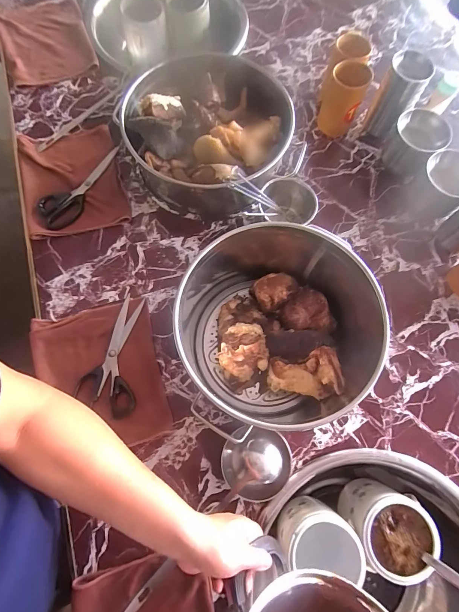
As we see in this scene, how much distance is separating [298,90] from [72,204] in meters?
0.655

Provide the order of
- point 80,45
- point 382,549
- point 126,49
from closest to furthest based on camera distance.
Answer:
point 382,549 < point 80,45 < point 126,49

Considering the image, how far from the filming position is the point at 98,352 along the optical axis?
0.572 m

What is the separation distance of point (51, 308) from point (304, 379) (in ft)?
1.700

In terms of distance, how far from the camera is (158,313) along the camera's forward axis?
0.605 metres

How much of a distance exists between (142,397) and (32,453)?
9.51 inches

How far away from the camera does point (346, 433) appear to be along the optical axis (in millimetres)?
536

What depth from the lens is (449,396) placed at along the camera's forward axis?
0.556 metres

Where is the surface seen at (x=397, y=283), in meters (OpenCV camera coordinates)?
(0.363, -0.048, 0.635)

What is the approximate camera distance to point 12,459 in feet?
1.030

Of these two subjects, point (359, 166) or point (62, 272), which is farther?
point (359, 166)

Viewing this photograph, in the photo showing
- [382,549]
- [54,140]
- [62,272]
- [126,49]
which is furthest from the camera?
[126,49]

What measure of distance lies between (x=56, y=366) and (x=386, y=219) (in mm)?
771

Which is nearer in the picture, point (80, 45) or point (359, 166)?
point (359, 166)

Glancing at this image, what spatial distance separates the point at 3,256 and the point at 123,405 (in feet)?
4.934

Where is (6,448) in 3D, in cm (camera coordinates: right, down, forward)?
(-22.9, 14.7, 30.6)

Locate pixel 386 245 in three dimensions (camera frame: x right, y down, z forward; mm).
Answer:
(353, -133, 664)

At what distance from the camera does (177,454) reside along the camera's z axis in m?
0.523

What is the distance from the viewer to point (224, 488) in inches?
19.88

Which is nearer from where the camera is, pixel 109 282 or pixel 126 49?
pixel 109 282

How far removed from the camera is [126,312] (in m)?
0.599

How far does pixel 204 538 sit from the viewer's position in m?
0.340

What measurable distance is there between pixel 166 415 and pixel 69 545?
9.80 inches
